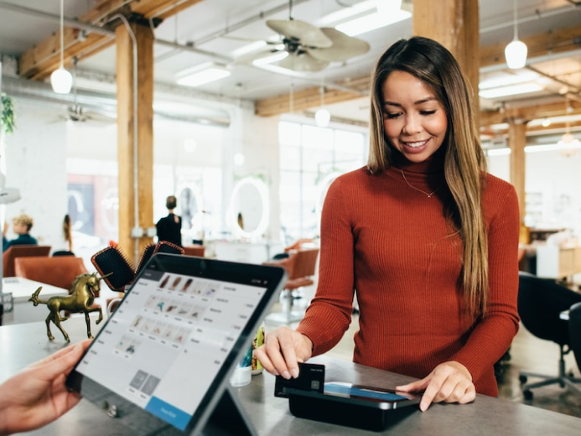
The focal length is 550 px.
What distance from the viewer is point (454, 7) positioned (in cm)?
317

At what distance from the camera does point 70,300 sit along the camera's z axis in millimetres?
1675

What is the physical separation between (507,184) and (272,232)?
11.5 meters

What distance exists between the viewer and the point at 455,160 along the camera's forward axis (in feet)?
4.25

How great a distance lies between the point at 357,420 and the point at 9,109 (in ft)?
15.3

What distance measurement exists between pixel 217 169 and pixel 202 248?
5.93m

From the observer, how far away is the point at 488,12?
22.0 feet

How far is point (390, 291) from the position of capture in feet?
4.37

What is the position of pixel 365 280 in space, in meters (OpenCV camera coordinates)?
(0.19, 0.16, 1.38)

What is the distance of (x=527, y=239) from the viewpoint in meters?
11.2

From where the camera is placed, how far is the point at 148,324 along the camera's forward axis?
0.84 m

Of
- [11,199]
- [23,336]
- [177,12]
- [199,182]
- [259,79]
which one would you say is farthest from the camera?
[199,182]

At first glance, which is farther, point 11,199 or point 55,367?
point 11,199

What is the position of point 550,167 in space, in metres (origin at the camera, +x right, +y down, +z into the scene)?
(8.08, -1.58, 16.21)

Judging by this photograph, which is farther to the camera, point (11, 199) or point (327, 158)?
point (327, 158)

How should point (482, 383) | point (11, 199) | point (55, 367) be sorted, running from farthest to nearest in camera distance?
point (11, 199)
point (482, 383)
point (55, 367)

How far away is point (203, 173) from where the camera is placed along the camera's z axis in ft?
44.7

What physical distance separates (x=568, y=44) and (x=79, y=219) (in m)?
10.2

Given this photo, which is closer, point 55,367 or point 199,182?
point 55,367

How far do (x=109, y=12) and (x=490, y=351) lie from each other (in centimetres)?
663

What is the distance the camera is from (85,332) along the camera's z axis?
5.88ft

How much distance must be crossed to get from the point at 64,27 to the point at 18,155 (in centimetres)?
295

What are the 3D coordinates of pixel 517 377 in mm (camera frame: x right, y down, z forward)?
(1805, 1272, 4159)
